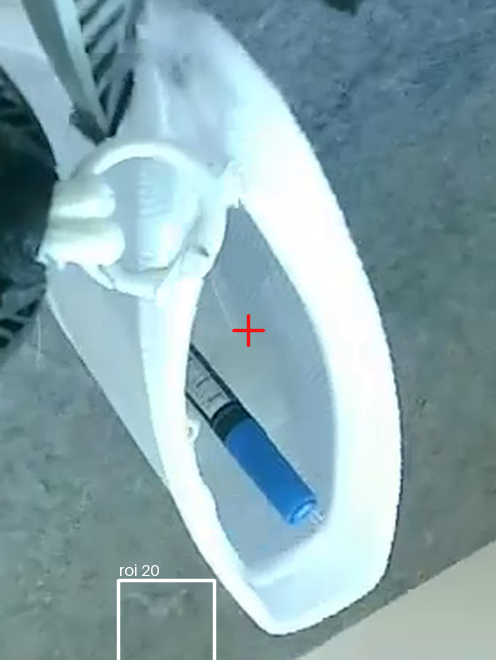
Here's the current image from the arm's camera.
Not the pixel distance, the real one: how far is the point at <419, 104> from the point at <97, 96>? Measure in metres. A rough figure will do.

Around 0.28 m, point to point.

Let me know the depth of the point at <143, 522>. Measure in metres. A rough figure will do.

0.41 m or so.

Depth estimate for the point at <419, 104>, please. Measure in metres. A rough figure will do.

Looks like 0.37 m.

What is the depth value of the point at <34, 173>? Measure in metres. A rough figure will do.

It's about 0.11 m away.

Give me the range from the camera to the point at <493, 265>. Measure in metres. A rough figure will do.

0.43 m, roughly.

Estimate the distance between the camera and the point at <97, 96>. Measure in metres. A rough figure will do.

0.12 m, roughly.

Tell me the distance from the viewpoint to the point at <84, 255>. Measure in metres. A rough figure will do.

Somewhere near 0.11 m.

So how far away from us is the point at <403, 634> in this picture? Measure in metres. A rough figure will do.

0.50 m or so.

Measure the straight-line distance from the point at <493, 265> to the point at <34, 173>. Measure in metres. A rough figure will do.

Approximately 0.36 m.

